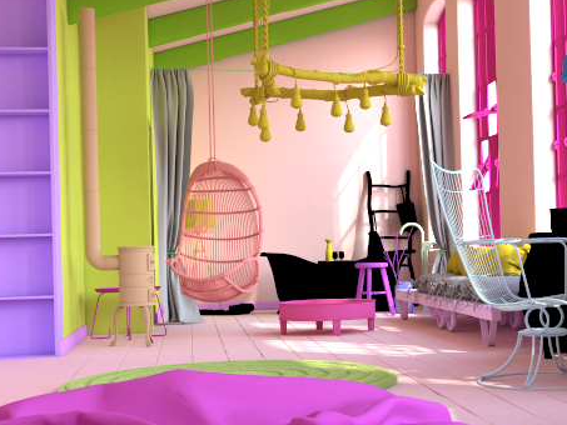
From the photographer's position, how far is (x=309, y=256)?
560 inches

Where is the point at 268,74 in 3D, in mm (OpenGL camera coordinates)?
(-118, 1137, -9218)

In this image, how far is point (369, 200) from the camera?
1417 centimetres

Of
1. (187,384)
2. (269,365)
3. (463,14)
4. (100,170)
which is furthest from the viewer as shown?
(463,14)

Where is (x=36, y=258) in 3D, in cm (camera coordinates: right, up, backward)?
(-190, -36, -880)

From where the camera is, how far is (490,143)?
11725 millimetres

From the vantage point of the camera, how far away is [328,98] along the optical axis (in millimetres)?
10382

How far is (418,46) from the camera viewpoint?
560 inches

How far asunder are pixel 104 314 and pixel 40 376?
3.56m

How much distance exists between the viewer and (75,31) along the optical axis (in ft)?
34.8

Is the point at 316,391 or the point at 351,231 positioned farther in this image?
the point at 351,231

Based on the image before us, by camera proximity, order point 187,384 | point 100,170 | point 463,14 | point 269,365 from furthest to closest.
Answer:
point 463,14, point 100,170, point 269,365, point 187,384

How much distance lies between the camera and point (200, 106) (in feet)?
46.5

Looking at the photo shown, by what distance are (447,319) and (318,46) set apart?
18.3ft

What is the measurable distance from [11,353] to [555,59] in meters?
5.13

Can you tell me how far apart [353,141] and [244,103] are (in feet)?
4.83

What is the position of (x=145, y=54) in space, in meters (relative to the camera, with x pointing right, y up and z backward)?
(-1.31, 1.52, -10.88)

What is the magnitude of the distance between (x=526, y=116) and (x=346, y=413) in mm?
7550

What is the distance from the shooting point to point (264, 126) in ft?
31.1

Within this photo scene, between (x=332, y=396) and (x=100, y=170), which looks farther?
(x=100, y=170)

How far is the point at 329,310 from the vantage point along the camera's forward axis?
31.7 ft

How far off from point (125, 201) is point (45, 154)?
2037mm

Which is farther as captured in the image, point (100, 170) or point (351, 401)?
point (100, 170)
